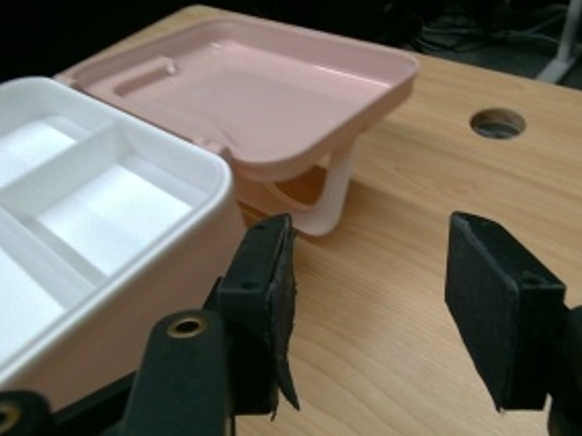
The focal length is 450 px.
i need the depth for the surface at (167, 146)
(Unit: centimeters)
Somewhere near 24.0 cm.
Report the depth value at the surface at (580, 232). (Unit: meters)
About 0.296 m from the camera.
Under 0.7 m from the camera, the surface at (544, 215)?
yep
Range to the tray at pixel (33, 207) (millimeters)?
246 mm or so.
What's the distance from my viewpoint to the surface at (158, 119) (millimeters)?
About 276 mm from the camera.
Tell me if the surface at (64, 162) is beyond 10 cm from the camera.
yep
